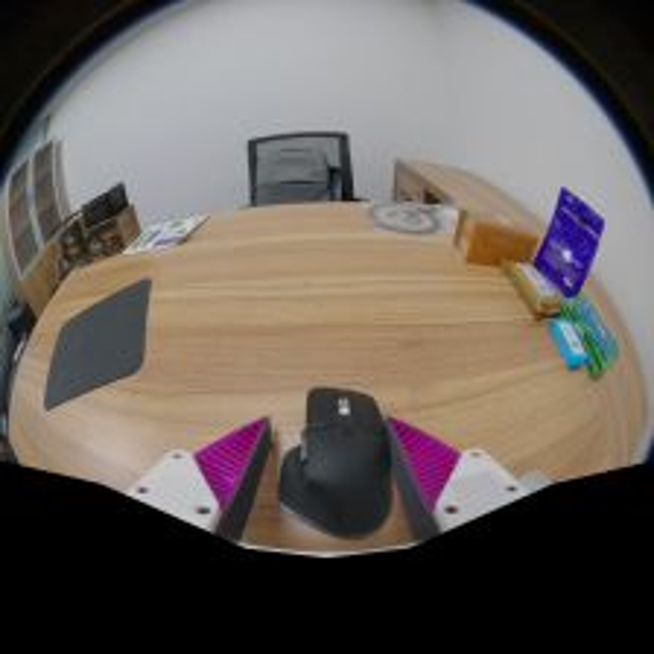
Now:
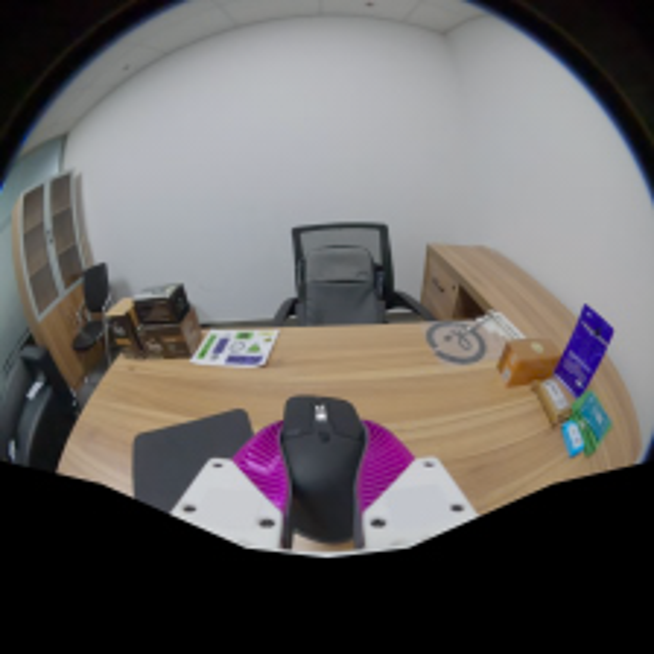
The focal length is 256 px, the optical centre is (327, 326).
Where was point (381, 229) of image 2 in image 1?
[341, 137]
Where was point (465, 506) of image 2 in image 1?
on the gripper
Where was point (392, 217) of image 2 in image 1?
[363, 137]
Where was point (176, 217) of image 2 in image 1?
[146, 153]
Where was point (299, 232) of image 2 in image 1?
[255, 143]
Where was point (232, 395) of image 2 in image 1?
[145, 270]
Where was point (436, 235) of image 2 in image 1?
[410, 157]
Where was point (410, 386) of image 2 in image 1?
[332, 247]
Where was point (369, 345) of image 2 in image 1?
[297, 217]
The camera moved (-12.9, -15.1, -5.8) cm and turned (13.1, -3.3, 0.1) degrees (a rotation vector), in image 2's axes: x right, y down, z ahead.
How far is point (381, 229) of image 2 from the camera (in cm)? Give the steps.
Match in image 1: (341, 137)
Lens distortion: too large to triangulate
Estimated depth ≈ 106.7 cm
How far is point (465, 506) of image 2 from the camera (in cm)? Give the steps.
Match in image 1: it moves with the camera, so can't triangulate
Estimated depth ≈ 6.2 cm
